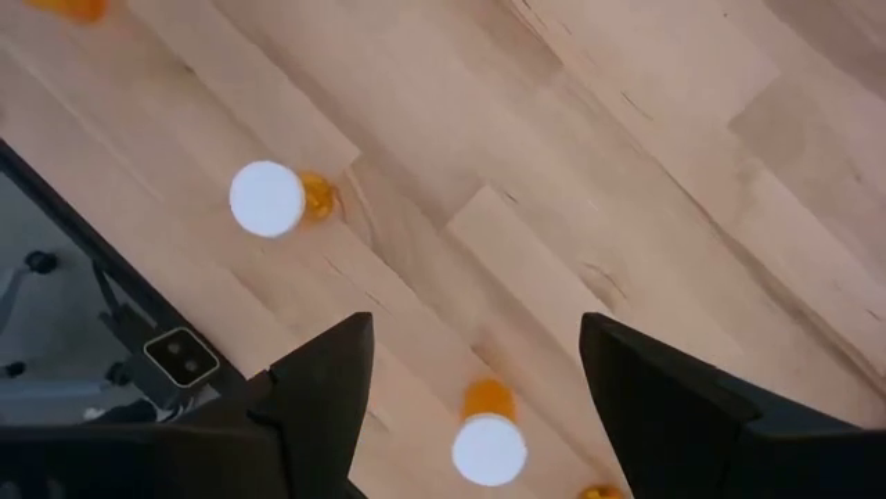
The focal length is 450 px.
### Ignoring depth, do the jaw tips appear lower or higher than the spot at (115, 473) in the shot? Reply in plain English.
The jaw tips are higher in the shot.

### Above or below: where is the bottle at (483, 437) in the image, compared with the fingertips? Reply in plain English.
The bottle at (483, 437) appears below the fingertips in the image.

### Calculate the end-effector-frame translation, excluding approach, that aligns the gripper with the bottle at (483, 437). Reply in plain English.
1 inch to the right and 6 inches down to line up with the bottle at (483, 437).

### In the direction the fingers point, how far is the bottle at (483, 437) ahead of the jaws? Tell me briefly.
5 inches along the approach axis.

